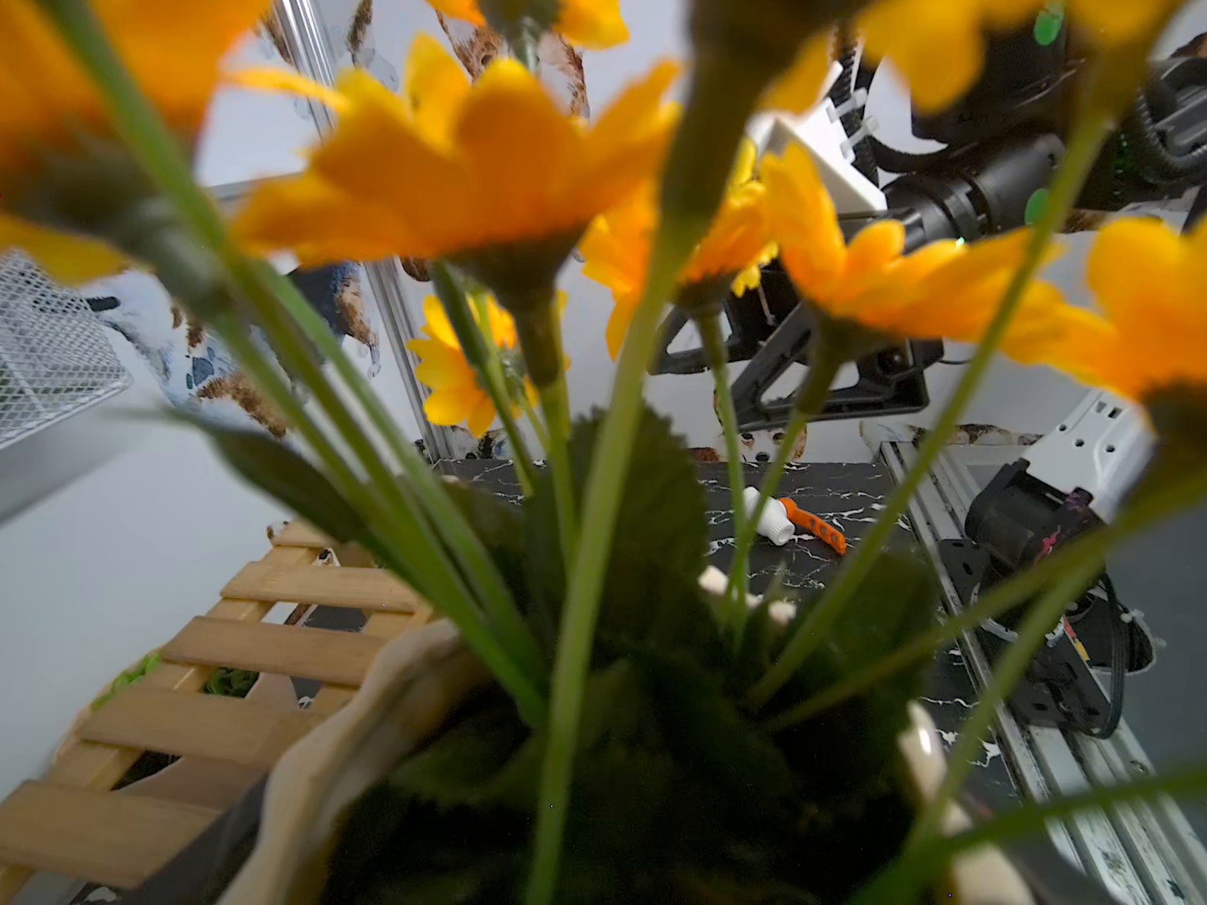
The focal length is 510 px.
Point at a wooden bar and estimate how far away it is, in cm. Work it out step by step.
Pixel: (205, 726)
Opposite edges: (196, 756), (206, 694)
Size in pixels = √((206 - 196)² + (756 - 694)²) = 63 px
Real size ≈ 2.0 cm
Depth = focal length · real size / size in pixels = 510 · 2.0 / 63 = 16.2 cm
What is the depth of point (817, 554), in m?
0.590
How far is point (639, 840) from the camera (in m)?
0.063
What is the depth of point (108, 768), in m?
0.165
